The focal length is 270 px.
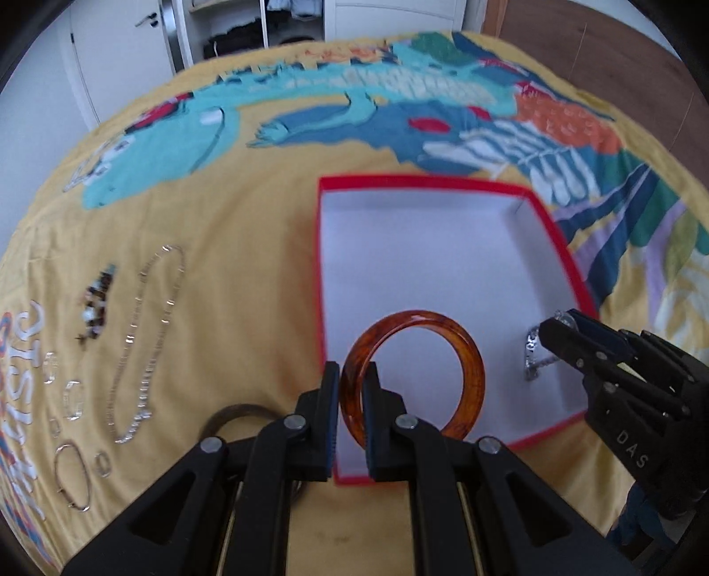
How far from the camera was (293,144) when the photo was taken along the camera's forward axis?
281 mm

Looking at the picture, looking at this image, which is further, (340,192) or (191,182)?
(191,182)

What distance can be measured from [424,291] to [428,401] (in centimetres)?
7.9

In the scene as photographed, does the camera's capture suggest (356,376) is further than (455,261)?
No

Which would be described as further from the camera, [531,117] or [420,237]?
[531,117]

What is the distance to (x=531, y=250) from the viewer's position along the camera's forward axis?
0.21 metres

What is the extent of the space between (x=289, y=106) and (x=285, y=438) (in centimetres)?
44.3

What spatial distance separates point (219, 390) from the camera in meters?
0.16

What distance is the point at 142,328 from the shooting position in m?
0.17

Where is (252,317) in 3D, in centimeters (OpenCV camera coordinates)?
(-6.9, 1.4, 18.2)

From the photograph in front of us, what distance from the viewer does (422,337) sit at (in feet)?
0.58

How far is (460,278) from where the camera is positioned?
7.91 inches

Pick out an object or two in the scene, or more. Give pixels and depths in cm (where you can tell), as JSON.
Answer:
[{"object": "silver necklace", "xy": [146, 336]}, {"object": "dark bangle", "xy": [234, 417]}, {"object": "yellow dinosaur bedspread", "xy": [248, 231], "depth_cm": 21.7}, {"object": "amber bangle", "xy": [465, 354]}, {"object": "thin bangle", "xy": [71, 478]}, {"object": "watch band", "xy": [531, 354]}]

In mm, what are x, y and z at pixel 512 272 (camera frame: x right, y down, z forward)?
(140, -22, 205)

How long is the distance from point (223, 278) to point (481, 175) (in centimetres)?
27.5

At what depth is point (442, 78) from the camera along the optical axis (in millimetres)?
456

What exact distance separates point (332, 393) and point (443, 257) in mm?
156

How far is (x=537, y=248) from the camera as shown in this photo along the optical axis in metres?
0.20
